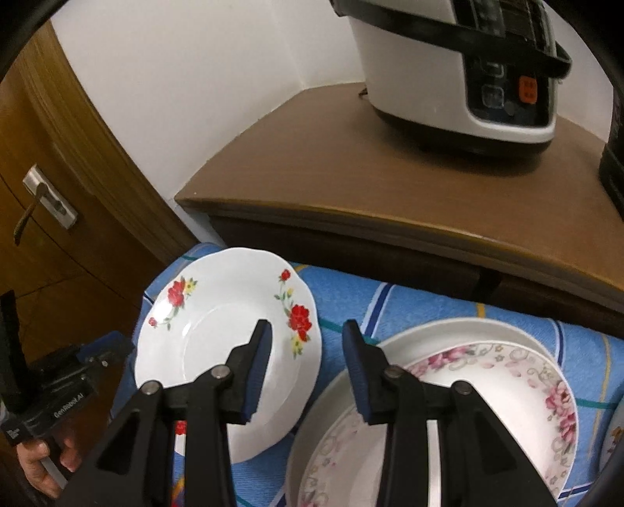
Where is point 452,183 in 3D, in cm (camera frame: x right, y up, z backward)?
(11.5, 6.4, -15.1)

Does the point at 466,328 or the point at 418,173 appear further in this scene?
the point at 418,173

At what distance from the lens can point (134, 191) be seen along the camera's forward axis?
229 millimetres

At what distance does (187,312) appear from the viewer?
0.673 feet

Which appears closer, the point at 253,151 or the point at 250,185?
the point at 250,185

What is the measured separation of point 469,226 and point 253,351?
147 mm

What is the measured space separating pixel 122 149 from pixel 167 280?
0.175 metres

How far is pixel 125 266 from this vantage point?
29.7 centimetres

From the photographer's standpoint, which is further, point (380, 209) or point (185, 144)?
point (185, 144)

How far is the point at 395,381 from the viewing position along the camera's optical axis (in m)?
0.068

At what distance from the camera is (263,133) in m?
0.318

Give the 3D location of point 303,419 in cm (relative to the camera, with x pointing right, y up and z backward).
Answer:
(-0.1, -9.8, -12.9)

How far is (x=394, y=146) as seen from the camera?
0.199 metres

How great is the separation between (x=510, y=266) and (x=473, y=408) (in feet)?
0.389

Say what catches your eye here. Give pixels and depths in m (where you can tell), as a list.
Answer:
- brown cabinet [390,179]: 0.174 m
- plain white plate [460,330]: 0.124 m
- white rice cooker [460,66]
- metal handle [27,217]
- pink-flowered bowl [488,394]: 0.097 m

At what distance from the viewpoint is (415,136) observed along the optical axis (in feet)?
0.548

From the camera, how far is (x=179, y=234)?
0.305 m

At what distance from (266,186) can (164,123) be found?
188mm
